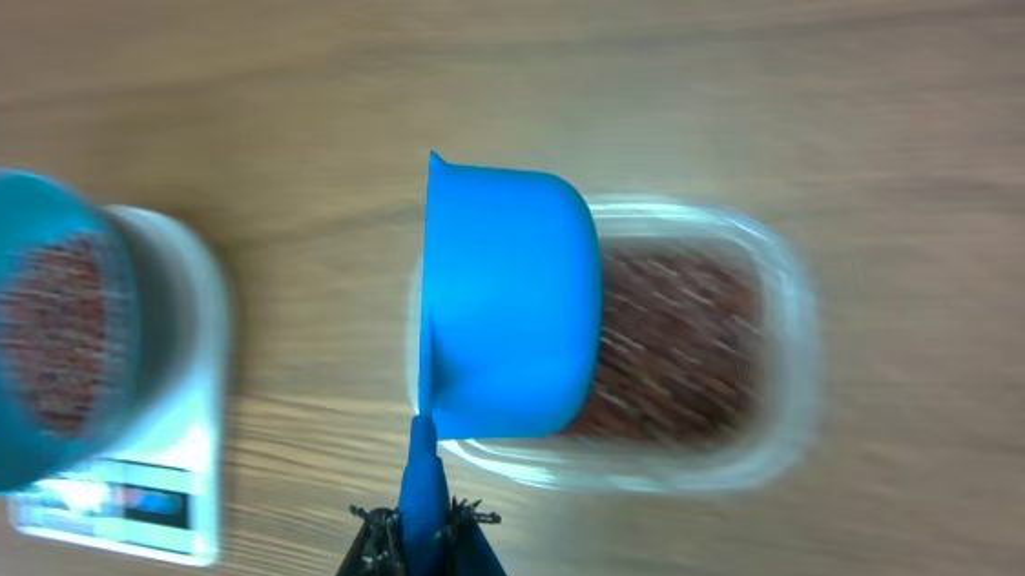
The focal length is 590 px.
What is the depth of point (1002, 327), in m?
0.264
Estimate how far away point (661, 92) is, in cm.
31.1
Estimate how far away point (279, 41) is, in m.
0.380
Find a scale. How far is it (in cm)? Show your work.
Position in the image: (134, 504)
Edges: (110, 548), (174, 219)
Size in the image = √((174 - 110)² + (548 - 219)²) = 335 px
Physical size ≈ 21.8 cm
Depth = focal length × physical size / size in the image = 590 × 21.8 / 335 = 38.4 cm
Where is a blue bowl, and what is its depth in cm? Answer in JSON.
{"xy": [8, 212], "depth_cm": 33.1}
